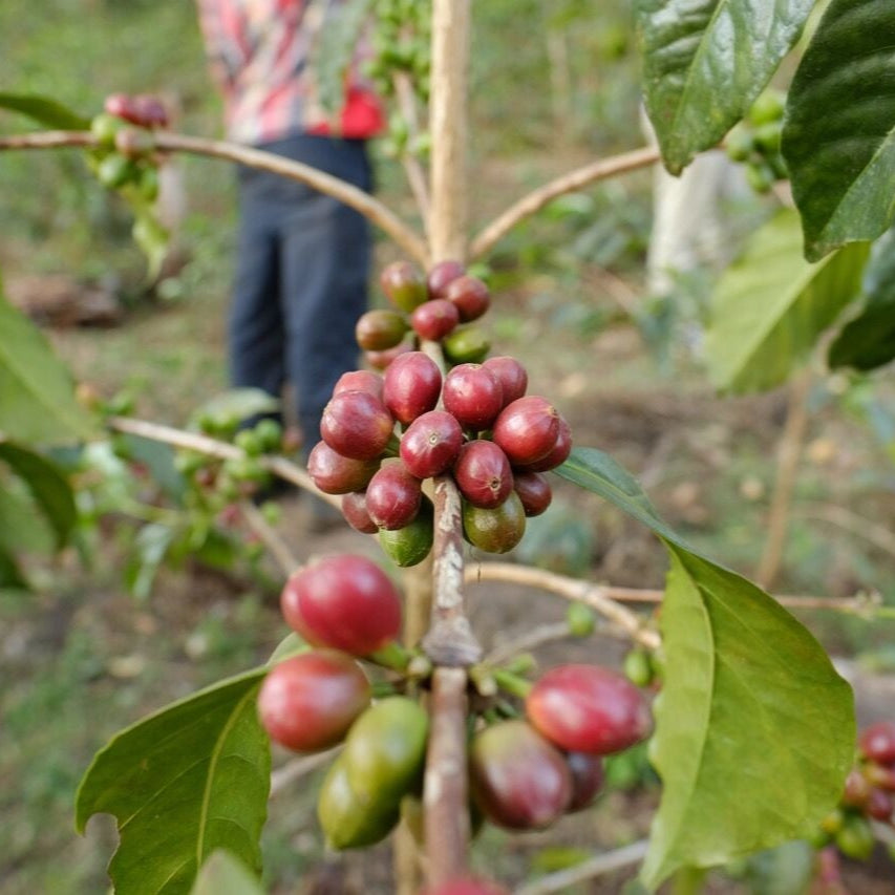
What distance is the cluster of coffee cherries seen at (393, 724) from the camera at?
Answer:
Roughly 15.2 cm.
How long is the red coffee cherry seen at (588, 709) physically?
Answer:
Roughly 1.6 cm.
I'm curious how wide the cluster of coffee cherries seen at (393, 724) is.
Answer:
Roughly 4.4 cm.
